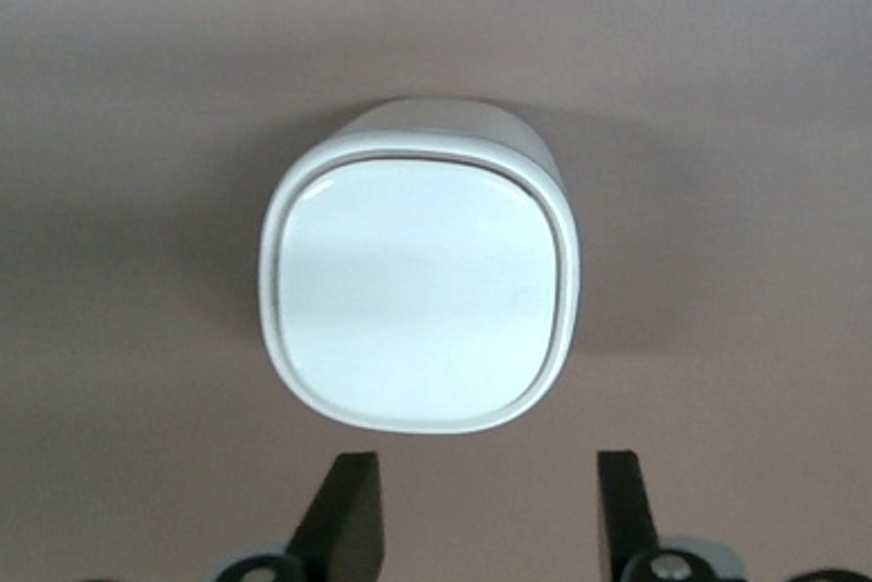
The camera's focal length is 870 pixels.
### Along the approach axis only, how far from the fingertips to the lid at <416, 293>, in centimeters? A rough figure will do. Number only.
20

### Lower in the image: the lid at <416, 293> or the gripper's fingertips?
the gripper's fingertips

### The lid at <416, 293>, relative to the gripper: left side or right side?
left

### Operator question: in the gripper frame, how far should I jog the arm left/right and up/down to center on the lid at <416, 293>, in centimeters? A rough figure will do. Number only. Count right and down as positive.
[-5, 2]

